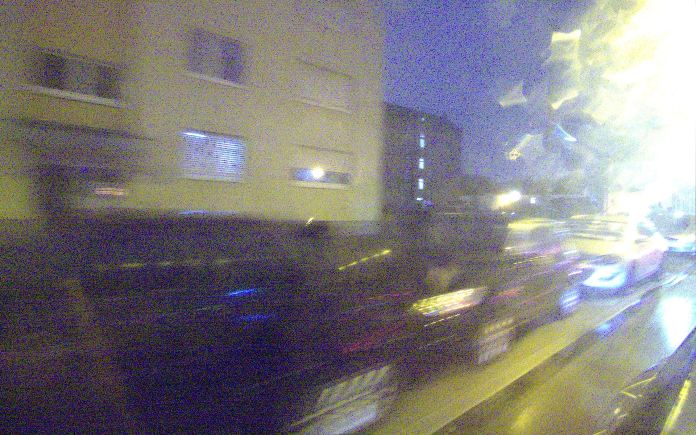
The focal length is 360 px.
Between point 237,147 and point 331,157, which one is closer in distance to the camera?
point 237,147

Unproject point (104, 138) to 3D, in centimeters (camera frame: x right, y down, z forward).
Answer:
(-531, -161, 801)

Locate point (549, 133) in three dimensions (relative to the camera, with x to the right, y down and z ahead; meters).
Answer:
(10.20, -3.81, 17.83)

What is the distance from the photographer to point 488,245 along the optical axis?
17.5 feet

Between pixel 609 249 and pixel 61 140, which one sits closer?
pixel 609 249

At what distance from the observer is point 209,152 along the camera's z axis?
1059 centimetres

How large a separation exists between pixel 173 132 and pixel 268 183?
3065 millimetres

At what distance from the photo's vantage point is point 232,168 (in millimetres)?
11004

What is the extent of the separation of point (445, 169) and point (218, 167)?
66.6 meters

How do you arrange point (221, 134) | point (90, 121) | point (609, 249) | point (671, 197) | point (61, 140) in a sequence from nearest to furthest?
1. point (609, 249)
2. point (61, 140)
3. point (90, 121)
4. point (221, 134)
5. point (671, 197)

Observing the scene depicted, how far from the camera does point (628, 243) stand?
6.94 metres

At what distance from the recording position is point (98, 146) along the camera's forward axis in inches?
313

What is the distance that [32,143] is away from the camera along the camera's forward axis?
297 inches

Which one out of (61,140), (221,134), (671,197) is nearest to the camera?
(61,140)

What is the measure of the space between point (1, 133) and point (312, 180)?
8211 millimetres

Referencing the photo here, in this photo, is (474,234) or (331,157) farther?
(331,157)

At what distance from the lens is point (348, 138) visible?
13.4 m

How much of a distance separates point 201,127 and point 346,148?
5186 millimetres

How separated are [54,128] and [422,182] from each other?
6439 cm

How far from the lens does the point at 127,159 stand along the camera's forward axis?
9498 mm

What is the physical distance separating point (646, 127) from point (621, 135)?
4.27 meters

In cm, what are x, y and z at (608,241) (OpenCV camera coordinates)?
(510, 53, 693)

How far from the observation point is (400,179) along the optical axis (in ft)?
214
